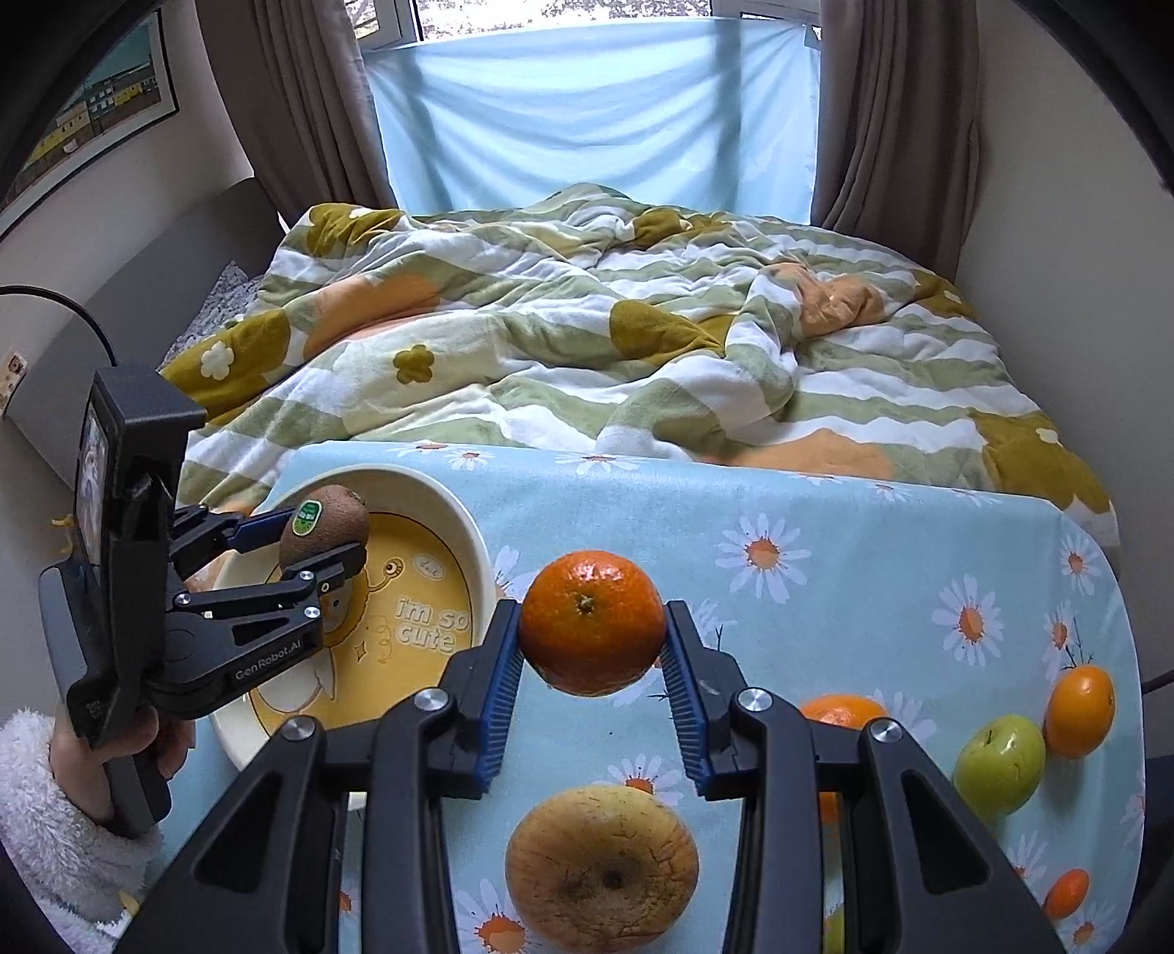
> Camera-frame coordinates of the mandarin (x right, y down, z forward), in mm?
(1, 27, 98)
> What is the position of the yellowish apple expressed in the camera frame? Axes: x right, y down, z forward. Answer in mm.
(5, 120, 113)
